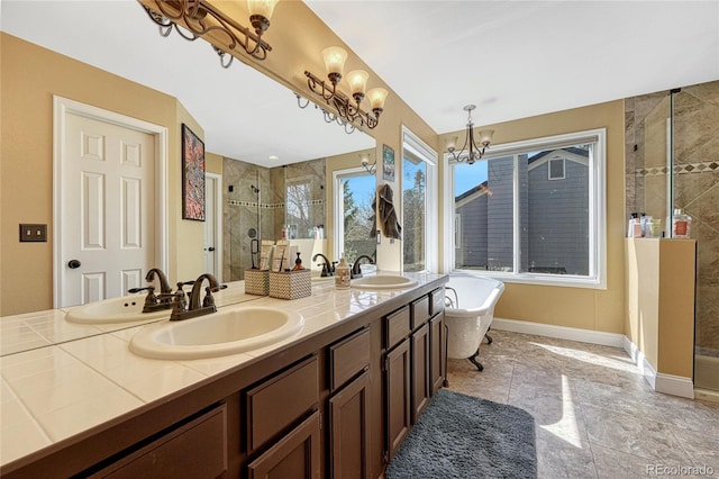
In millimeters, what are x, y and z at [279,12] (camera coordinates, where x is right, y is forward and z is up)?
(-440, 1607, 1241)

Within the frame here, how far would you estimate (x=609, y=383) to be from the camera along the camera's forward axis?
2.28 meters

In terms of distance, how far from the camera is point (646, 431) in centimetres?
174

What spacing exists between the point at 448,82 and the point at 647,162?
2051 mm

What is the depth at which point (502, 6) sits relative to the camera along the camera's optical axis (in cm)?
177

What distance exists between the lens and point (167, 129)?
1.14 meters

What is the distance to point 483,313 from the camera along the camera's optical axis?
235 centimetres

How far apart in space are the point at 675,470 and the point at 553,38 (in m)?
2.64

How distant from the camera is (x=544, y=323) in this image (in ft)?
11.0

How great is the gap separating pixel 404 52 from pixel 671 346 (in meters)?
2.92

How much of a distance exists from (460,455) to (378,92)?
2.32m

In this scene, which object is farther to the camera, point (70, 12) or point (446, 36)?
point (446, 36)

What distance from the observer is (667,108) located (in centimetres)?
253

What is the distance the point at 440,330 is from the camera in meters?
2.14

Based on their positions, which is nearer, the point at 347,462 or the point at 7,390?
the point at 7,390

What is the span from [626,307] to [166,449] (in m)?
3.88

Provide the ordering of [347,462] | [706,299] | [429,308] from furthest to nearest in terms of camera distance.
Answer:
[706,299] → [429,308] → [347,462]

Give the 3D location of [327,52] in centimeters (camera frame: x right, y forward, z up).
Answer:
(-19, 175, 111)

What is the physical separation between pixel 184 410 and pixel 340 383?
0.59 m

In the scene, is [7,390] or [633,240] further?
[633,240]

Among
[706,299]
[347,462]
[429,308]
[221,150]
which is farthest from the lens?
[706,299]

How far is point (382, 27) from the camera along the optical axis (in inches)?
76.0

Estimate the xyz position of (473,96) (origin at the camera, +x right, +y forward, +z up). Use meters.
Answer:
(1.12, 2.88, 1.41)
